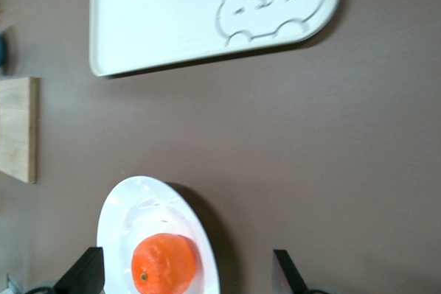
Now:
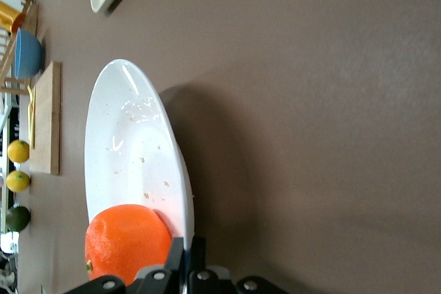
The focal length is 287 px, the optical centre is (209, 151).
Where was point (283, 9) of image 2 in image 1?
[256, 171]
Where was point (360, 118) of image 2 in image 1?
[288, 247]
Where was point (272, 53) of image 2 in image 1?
[248, 192]
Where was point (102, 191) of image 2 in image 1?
[111, 233]
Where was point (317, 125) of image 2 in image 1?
[268, 242]
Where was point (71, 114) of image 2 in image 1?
[54, 136]
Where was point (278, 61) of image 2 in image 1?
[251, 198]
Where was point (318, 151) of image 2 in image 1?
[267, 254]
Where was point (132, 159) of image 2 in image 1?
[138, 215]
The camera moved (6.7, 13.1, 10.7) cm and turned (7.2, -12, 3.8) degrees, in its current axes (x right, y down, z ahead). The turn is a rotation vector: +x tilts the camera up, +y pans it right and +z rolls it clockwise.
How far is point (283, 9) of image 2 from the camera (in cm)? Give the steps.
Same point in image 1: (256, 171)
Lens distortion: small
With the camera's turn undone = (256, 171) rotated by (-7.2, 12, -3.8) degrees = (325, 205)
Disparity in y = 205 - 9 = 196 px
Pixels from centre = 205 - 151 = 54 px
Depth = (focal length · move down - pixels from centre · move ahead) / disparity = (287 · 13.1 - 54 · 10.7) / 196 = (3759.7 - 577.8) / 196 = 3181.9 / 196 = 16.2 cm
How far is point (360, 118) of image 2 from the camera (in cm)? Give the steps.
Same point in image 1: (288, 247)
Lens distortion: small
With the camera's turn undone = (288, 247) rotated by (-7.2, 12, -3.8) degrees = (373, 292)
Disparity in y = 292 - 118 = 174 px
Pixels from centre = 292 - 151 = 141 px
Depth = (focal length · move down - pixels from centre · move ahead) / disparity = (287 · 13.1 - 141 · 10.7) / 174 = (3759.7 - 1508.7) / 174 = 2251 / 174 = 12.9 cm
